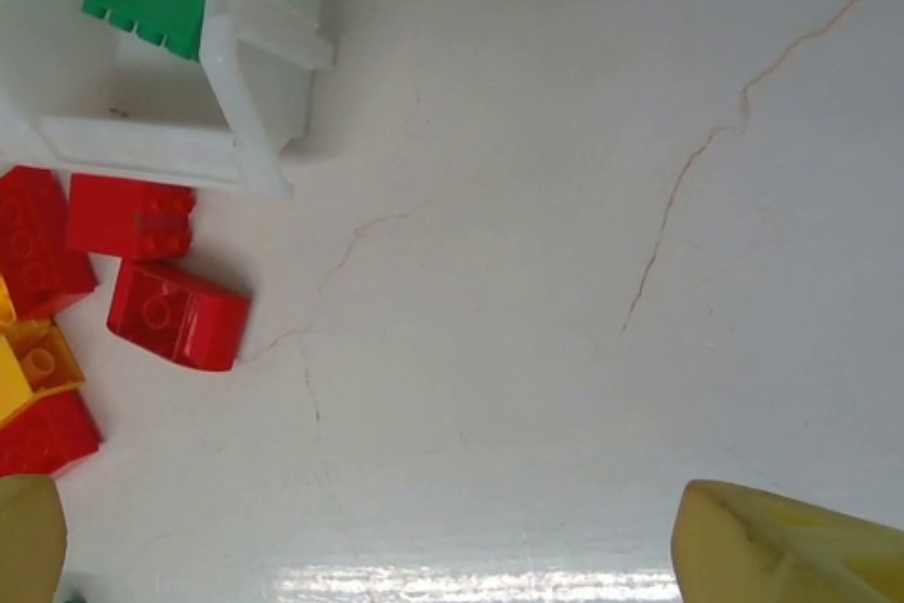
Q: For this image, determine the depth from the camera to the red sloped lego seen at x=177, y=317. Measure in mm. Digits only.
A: 290
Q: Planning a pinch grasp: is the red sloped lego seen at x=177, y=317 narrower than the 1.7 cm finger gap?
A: no
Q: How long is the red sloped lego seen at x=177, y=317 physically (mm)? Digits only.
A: 58
